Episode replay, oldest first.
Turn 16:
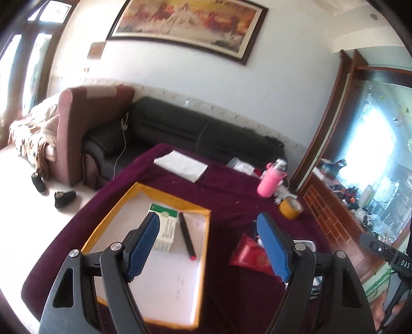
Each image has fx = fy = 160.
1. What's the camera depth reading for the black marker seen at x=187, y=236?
348 millimeters.
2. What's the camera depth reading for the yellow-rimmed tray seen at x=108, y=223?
281 millimeters.
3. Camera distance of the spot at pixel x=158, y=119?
1493 millimeters.
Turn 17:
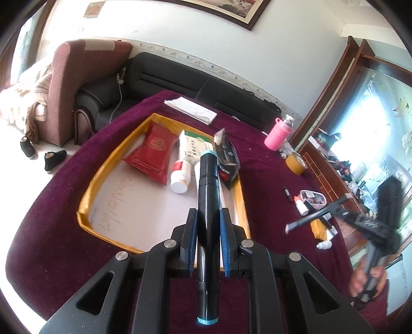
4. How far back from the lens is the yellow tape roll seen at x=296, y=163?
621 millimeters.
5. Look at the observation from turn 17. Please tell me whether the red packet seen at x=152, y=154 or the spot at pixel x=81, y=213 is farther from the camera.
The red packet seen at x=152, y=154.
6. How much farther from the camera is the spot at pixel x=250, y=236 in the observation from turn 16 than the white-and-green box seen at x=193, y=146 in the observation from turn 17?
128 millimeters.
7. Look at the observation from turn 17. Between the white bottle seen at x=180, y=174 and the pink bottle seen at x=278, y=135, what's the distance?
565 millimeters.
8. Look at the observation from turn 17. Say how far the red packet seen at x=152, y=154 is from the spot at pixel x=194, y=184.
95 millimeters.
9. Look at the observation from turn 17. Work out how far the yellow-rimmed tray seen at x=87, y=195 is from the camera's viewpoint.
141 millimeters.
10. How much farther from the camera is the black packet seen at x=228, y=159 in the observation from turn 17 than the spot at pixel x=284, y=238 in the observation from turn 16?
246 millimeters.
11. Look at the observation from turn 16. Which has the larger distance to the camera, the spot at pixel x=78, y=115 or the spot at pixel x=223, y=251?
The spot at pixel x=78, y=115.
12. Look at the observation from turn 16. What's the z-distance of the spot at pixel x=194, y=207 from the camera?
424 millimeters.
